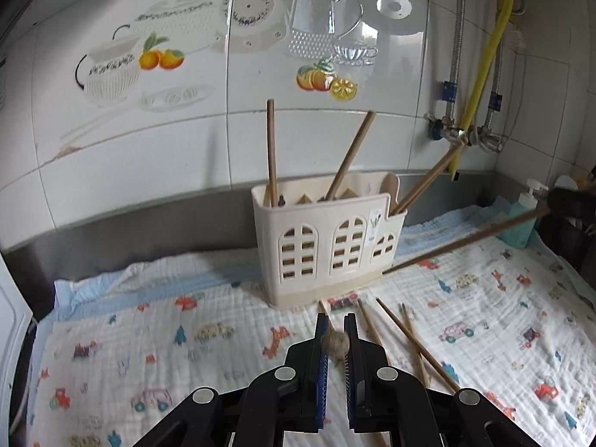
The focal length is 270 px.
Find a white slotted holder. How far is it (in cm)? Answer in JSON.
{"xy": [318, 250], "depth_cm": 29.9}
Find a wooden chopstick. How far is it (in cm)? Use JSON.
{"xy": [369, 118], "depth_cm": 21.8}
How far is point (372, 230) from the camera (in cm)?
32.0
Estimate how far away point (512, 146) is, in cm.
54.3
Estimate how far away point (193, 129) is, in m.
0.296
